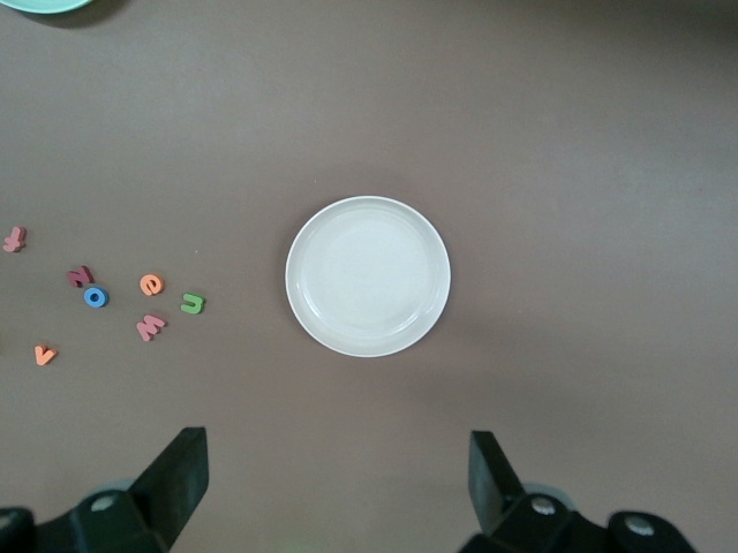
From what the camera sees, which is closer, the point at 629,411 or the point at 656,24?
the point at 656,24

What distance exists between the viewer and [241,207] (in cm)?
54.2

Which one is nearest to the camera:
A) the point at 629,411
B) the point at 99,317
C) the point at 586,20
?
the point at 586,20

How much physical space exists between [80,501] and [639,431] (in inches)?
30.89

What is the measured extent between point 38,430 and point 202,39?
54.7cm

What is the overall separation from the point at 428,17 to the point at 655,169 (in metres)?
0.33

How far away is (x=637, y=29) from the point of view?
513 mm

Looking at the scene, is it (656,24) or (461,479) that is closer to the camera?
(656,24)

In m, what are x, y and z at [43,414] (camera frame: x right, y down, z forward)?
(-0.438, 0.181, 0.589)

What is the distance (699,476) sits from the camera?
2.061 ft

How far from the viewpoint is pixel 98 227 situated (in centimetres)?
54.2

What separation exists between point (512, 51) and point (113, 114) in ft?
1.54

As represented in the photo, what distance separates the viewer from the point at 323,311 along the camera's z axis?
56.1 centimetres

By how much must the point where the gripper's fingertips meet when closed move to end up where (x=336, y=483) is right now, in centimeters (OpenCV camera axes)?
(-3.9, 22.6, 45.5)

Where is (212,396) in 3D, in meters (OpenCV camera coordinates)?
(-0.211, 0.157, 0.590)

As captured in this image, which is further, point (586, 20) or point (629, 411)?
point (629, 411)

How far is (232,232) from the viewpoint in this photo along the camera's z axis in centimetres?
54.7

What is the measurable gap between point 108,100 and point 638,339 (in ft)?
2.37

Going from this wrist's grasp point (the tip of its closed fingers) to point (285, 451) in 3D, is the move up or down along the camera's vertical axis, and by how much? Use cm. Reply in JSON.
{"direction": "down", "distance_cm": 17.7}

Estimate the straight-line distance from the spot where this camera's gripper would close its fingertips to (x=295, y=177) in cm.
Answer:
42.2

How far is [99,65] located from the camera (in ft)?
1.66

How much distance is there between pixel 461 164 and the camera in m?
0.54

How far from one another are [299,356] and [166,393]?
184 millimetres

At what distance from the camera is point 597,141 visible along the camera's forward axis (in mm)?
537

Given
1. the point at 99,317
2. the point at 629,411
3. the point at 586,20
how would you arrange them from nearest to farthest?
the point at 586,20, the point at 99,317, the point at 629,411

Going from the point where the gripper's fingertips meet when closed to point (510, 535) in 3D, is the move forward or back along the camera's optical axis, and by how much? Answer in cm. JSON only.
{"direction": "back", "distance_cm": 7.0}

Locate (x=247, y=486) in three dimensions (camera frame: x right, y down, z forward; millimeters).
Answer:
(-174, 291, 617)
